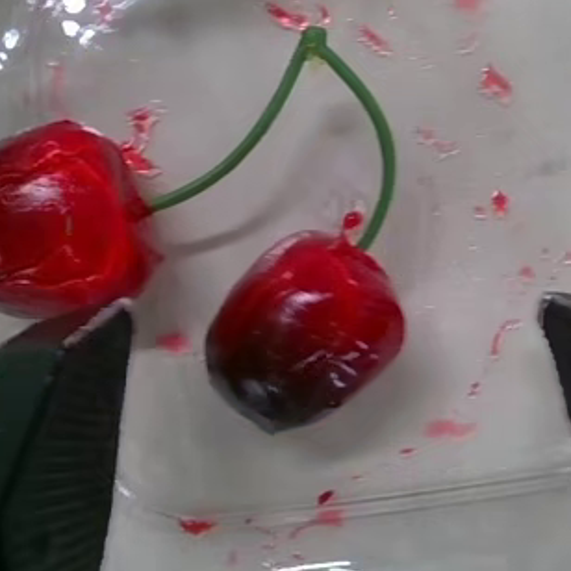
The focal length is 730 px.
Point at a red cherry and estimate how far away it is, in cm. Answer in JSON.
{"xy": [308, 325], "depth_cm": 9.9}
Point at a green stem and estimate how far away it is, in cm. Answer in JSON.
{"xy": [314, 45], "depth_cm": 11.6}
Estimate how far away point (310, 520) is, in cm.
12.1
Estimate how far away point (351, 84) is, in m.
0.116
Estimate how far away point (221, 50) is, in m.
0.117
